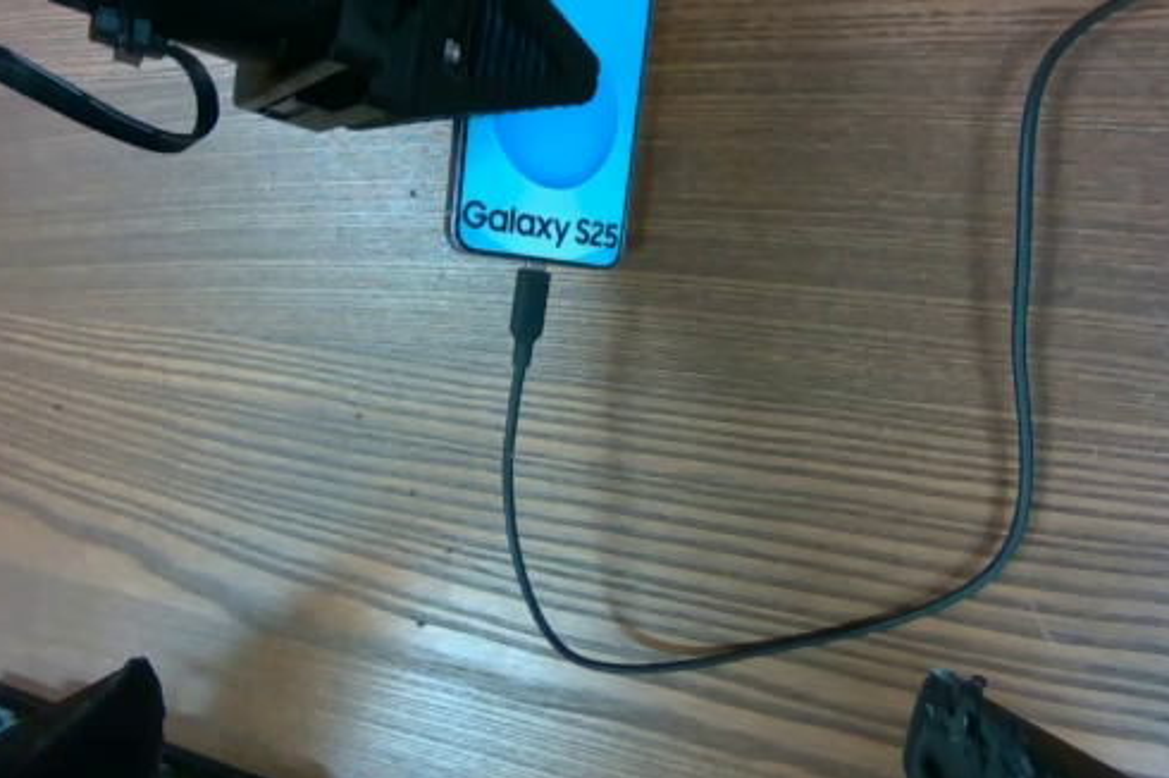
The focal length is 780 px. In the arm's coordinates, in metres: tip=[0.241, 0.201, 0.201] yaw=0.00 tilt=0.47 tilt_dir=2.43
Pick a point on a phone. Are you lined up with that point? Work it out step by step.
Phone: at (540, 180)
Going straight down, the gripper lands at: (741, 452)
Error right in the image ~ -0.066 m
Error up in the image ~ 0.097 m
Image right, in the arm's axes = (cos(yaw), sin(yaw)) = (cos(0.00), sin(0.00)) = (1.000, 0.000)
Image up, in the arm's axes = (-sin(yaw), cos(yaw)) = (0.000, 1.000)
Move = error right * image right + error up * image up = -0.066 * (1.000, 0.000) + 0.097 * (0.000, 1.000) = (-0.066, 0.097) m
New position = tip + move = (0.241, 0.201) + (-0.066, 0.097) = (0.175, 0.298) m
Distance to move = sqrt((-0.066)**2 + 0.097**2) = 0.117 m
Lined up (within 0.02 m)? 0.117 >= 0.02, so no
